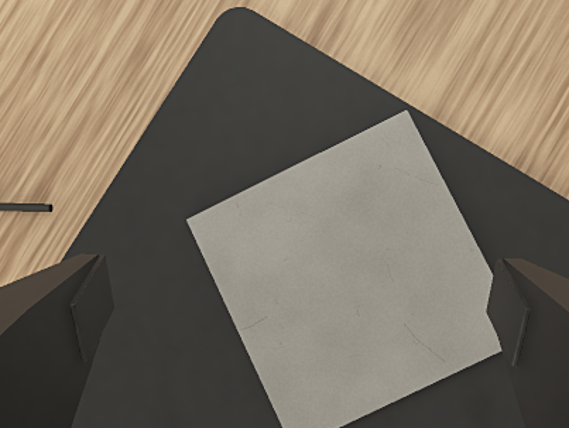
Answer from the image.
**Find the distance between point (144, 178) and the camera. Tell me briefly.**
The camera is 8.2 inches from point (144, 178).

**For the log: distance between the tile seen at (350, 278) and point (144, 178)? Tell me briefly.**
About 3.4 inches apart.

**distance from point (520, 219) to point (86, 222)? Tell me briefly.**
Around 6.4 inches.

**Now find how far point (228, 50) is from point (388, 126). Tell me briefly.**
Somewhere around 2.7 inches.

